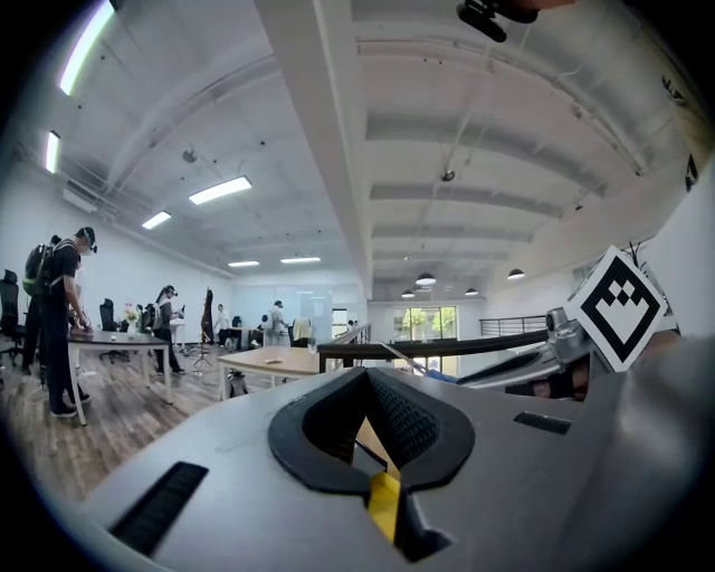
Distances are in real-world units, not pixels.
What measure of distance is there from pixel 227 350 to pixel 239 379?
3689mm

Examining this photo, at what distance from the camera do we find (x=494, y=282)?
5.857m

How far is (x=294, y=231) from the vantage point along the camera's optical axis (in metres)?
4.486

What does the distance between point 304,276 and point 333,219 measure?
7.519 ft

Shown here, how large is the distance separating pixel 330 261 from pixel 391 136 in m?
4.272

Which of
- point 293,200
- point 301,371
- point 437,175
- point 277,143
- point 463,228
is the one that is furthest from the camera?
point 463,228

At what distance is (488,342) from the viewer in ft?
2.570

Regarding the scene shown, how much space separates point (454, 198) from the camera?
3.064m

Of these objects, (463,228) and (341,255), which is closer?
(463,228)

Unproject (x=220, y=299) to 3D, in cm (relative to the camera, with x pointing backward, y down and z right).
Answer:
(-481.6, 49.8, -484.6)

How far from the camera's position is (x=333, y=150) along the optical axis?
2.906 feet

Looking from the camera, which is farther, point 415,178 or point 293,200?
point 293,200

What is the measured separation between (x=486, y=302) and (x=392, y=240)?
482.5 cm

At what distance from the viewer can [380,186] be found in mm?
3063

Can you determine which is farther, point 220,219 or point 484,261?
point 484,261

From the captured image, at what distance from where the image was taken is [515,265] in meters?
4.959

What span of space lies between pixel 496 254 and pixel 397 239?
4042 mm

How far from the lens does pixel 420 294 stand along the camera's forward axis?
619.6 centimetres

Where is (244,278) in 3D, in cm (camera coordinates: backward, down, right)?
(-521.5, -23.8, -410.9)

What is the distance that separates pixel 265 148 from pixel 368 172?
5.829 ft

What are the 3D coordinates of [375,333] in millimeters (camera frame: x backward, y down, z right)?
(-5758, 1680, 501)

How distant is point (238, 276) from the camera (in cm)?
525.7

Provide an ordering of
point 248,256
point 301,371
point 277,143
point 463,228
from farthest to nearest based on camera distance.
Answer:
point 248,256 > point 463,228 > point 277,143 > point 301,371
